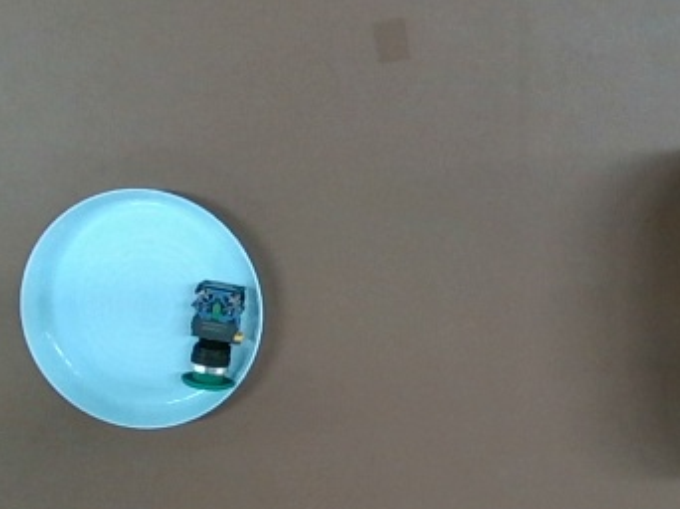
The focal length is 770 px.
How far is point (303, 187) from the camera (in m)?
0.58
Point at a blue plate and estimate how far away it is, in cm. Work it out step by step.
Location: (114, 271)
Endpoints: (141, 189), (141, 426)
Size in the image = 426 - 189 = 237 px
Actual size ~ 18.2 cm
Distance = focal length * actual size / size in the image = 770 * 18.2 / 237 = 59.1 cm
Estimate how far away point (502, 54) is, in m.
0.56
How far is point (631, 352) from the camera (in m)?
0.59
